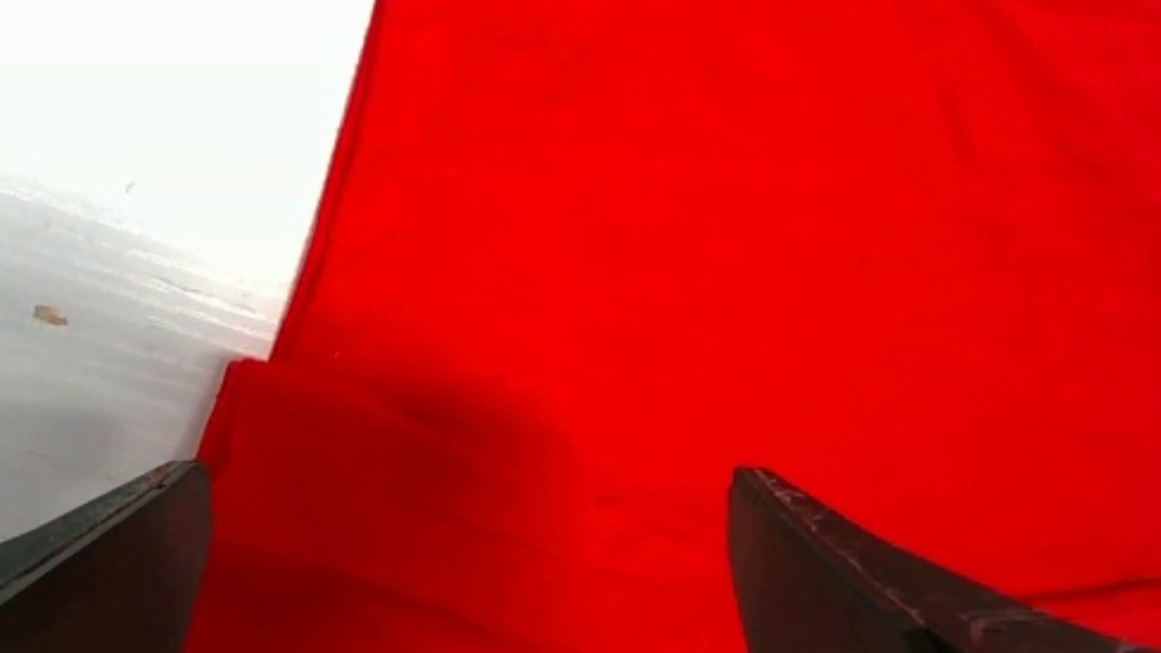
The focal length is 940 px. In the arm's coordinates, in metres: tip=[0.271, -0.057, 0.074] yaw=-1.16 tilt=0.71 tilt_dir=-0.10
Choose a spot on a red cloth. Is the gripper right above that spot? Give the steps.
Red cloth: pixel (825, 146)
Spot straight below the gripper: (363, 382)
Gap right in the image ≈ 0.118 m
Gap up in the image ≈ 0.050 m
Image right, in the arm's axes = (cos(yaw), sin(yaw)) = (cos(-1.16), sin(-1.16)) = (0.399, -0.917)
Image up, in the arm's axes = (-sin(yaw), cos(yaw)) = (0.917, 0.399)
Move = gap right × image right + gap up × image up = 0.118 × (0.399, -0.917) + 0.050 × (0.917, 0.399) = (0.093, -0.088) m
New position = tip + move = (0.271, -0.057) + (0.093, -0.088) = (0.364, -0.145) m
Distance to move = √(0.093² + (-0.088)²) = 0.128 m
Lined up (within 0.02 m)? 0.128 ≥ 0.02, so no
